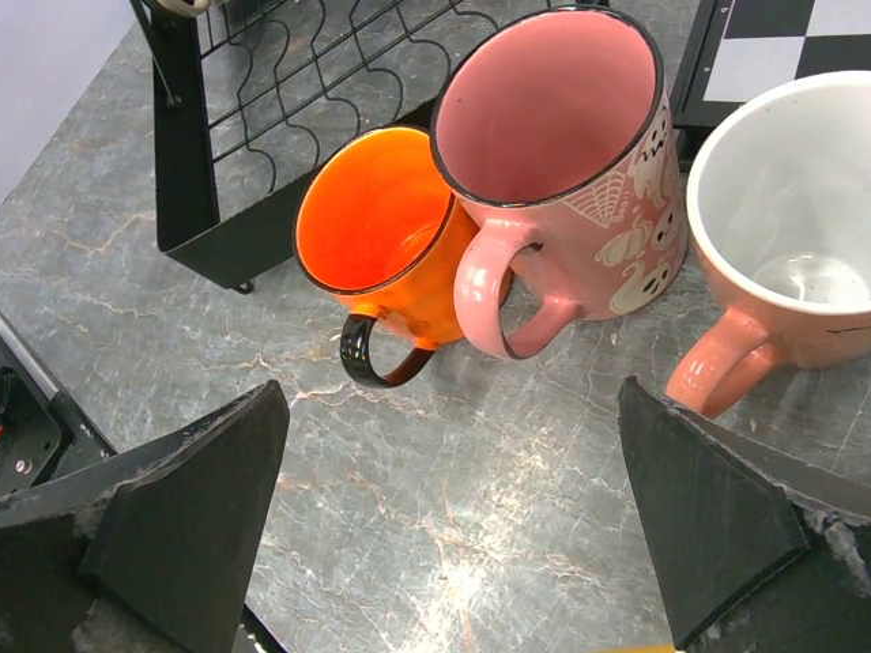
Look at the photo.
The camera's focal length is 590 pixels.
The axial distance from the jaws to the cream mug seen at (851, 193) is 96 millimetres.
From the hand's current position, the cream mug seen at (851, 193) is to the right.
